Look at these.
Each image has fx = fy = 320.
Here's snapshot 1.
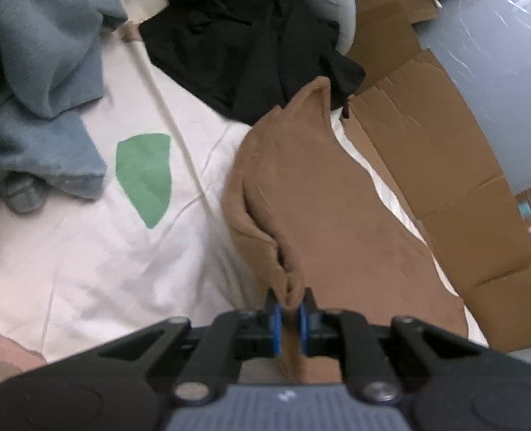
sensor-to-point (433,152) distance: 595 millimeters.
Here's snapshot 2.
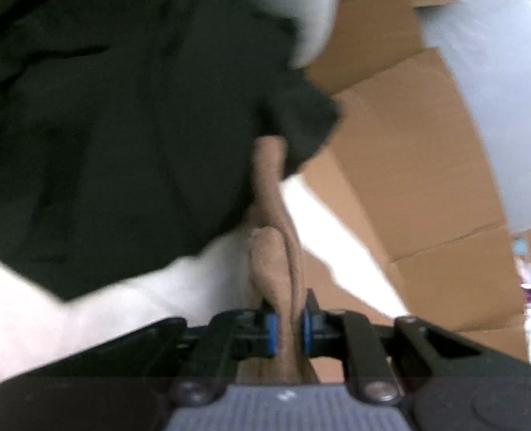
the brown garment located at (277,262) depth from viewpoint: 137 millimeters.
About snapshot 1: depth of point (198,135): 287 millimeters.
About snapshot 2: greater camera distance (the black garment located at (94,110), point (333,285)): Point (333,285).
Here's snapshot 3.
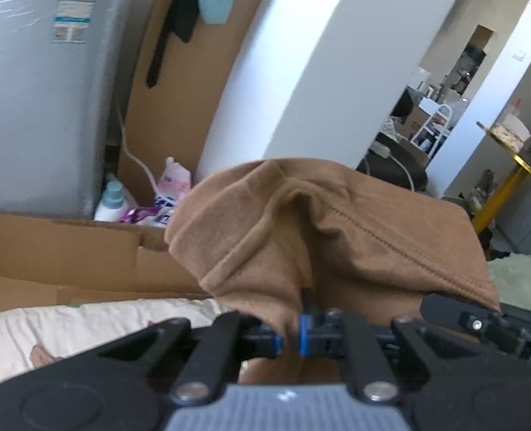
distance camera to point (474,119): 1887 millimeters.
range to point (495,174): 2053 millimeters.
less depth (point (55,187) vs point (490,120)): Point (55,187).
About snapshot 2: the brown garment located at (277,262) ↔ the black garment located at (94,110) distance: 119 millimeters.
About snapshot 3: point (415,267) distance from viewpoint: 162 millimeters.
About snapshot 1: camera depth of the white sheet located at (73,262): 181 millimeters.
